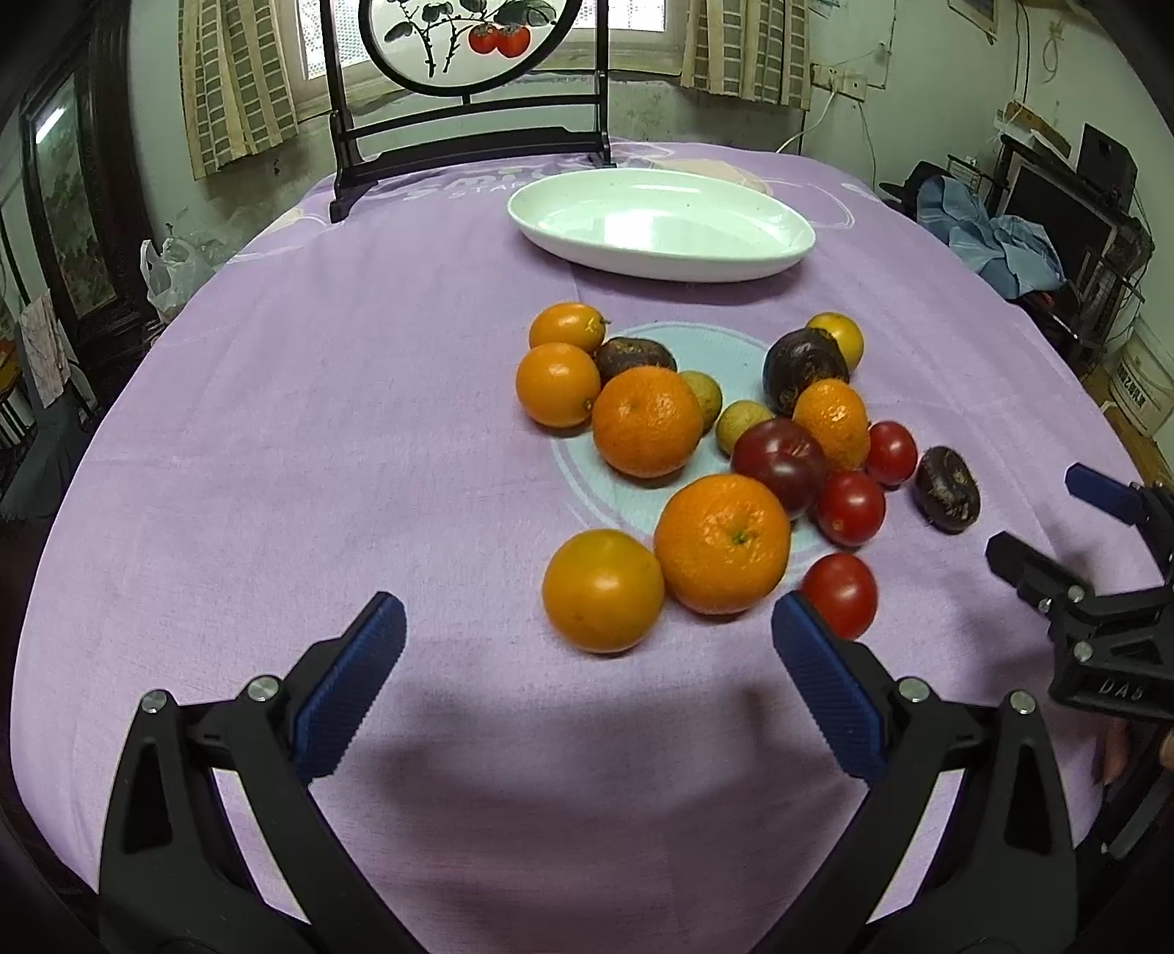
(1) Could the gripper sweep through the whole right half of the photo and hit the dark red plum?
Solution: yes
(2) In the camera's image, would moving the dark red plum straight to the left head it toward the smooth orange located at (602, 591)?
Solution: yes
